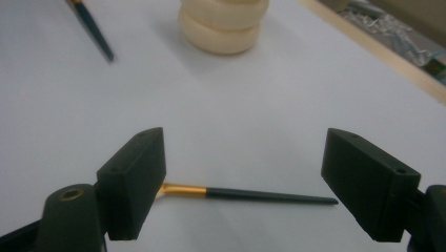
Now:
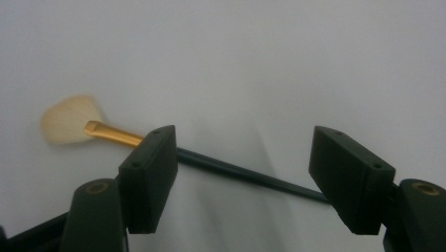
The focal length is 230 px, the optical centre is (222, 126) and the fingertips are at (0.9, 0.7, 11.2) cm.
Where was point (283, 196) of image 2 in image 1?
[290, 206]
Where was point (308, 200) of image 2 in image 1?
[313, 204]
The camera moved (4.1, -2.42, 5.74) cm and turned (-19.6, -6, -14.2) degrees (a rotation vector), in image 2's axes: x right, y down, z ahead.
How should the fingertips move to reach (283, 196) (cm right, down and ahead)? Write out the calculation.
Match in image 1: (290, 206)
Lens distortion: small
With the camera's turn undone = (290, 206) rotated by (19.6, 6, 14.2) degrees = (300, 143)
Disparity in y = 143 - 196 = -53 px
Pixels from centre = 143 - 126 = 17 px
Depth = (focal length * move down - pixels from centre * move ahead) / disparity = (230 * (-2.42) - 17 * 5.74) / (-53) = (-556.6 - 97.58) / (-53) = -654.18 / (-53) = 12.3 cm
Right of the camera = (x - centre x) * depth / focal length = (283 - 222) * 12.3 / 230 = 3.3 cm
Down from the camera = (y - centre y) * depth / focal length = (196 - 126) * 12.3 / 230 = 3.7 cm
Offset = (right, down, depth) - fingertips = (3.3, 3.7, 12.3) - (0.9, 0.7, 11.2) = (2.4, 3.0, 1.1) cm
Between the fingers? no
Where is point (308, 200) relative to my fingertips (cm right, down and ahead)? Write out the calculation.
Match in image 1: (313, 204)
Lens distortion: small
With the camera's turn undone = (313, 204) rotated by (19.6, 6, 14.2) degrees = (322, 147)
Disparity in y = 147 - 200 = -53 px
Pixels from centre = 147 - 126 = 21 px
Depth = (focal length * move down - pixels from centre * move ahead) / disparity = (230 * (-2.42) - 21 * 5.74) / (-53) = (-556.6 - 120.54) / (-53) = -677.14 / (-53) = 12.8 cm
Right of the camera = (x - centre x) * depth / focal length = (308 - 222) * 12.8 / 230 = 4.8 cm
Down from the camera = (y - centre y) * depth / focal length = (200 - 126) * 12.8 / 230 = 4.1 cm
Offset = (right, down, depth) - fingertips = (4.8, 4.1, 12.8) - (0.9, 0.7, 11.2) = (3.9, 3.4, 1.6) cm
Between the fingers? no
